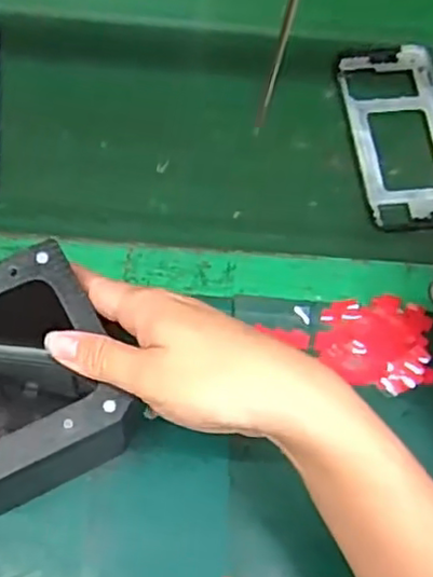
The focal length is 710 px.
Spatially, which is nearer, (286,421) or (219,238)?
(286,421)

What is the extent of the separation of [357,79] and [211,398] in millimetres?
355

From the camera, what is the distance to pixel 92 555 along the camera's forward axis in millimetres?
404

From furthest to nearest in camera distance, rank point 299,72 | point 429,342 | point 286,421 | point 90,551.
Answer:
point 299,72 > point 429,342 > point 90,551 > point 286,421

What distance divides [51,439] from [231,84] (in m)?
0.331

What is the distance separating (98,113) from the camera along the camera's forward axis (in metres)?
0.557

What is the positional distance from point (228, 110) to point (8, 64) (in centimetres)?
17.3

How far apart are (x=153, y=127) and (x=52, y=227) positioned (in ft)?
0.387

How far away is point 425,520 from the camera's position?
0.313 m

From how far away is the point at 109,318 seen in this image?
37.3cm

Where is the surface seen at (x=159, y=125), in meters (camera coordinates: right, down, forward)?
(-0.045, -0.123, 0.558)

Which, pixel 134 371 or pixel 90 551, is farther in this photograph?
pixel 90 551

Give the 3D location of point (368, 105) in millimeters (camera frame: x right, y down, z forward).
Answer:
(114, -138, 578)

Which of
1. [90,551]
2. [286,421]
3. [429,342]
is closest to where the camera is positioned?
[286,421]

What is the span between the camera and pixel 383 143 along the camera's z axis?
1.861ft

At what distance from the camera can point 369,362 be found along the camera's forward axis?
18.52 inches

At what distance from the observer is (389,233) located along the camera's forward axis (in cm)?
53.4

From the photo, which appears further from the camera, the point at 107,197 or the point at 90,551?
the point at 107,197

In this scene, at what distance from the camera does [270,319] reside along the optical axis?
1.567 feet

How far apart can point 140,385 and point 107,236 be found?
187mm

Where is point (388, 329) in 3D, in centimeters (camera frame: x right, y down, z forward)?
(11.2, 2.8, 47.9)

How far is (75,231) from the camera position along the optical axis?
49.9cm

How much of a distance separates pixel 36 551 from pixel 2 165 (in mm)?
279
